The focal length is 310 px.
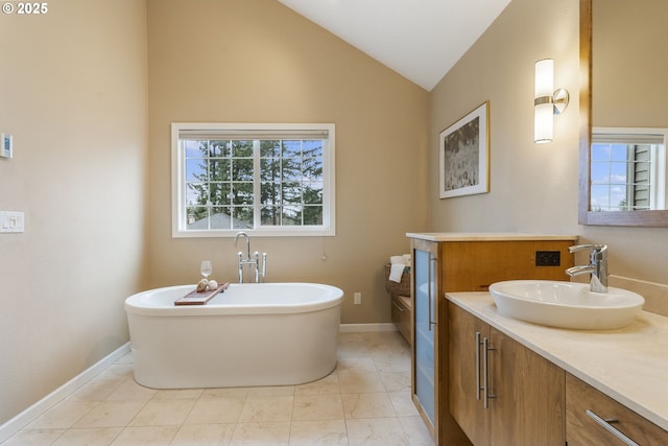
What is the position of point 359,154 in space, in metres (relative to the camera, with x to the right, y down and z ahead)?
(0.27, -0.74, 3.35)

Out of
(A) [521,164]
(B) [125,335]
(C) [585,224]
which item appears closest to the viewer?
(C) [585,224]

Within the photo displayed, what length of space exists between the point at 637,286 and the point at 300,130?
286 cm

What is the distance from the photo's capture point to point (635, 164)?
3.90 feet

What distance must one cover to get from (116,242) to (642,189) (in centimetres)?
345

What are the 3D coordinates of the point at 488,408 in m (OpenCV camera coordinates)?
(0.57, 0.68, 1.15)

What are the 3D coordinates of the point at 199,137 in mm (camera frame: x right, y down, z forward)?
(-1408, -898, 3289)

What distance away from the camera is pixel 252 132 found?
330 centimetres

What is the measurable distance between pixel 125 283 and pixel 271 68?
100 inches

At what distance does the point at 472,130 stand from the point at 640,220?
4.85ft

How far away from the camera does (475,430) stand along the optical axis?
4.09 feet

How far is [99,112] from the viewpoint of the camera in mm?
2539

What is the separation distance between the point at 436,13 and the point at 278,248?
2472 mm

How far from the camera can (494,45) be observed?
2152 millimetres

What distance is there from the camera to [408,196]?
3.41m

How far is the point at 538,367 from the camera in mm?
902

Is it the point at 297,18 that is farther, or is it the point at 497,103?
the point at 297,18

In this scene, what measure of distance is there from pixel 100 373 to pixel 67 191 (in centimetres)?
143

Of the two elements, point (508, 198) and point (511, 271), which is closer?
point (511, 271)

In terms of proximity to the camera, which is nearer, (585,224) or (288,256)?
(585,224)

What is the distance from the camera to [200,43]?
3246 millimetres

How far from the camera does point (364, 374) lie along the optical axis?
2.42 m

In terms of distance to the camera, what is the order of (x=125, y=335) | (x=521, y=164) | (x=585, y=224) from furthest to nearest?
(x=125, y=335) > (x=521, y=164) > (x=585, y=224)
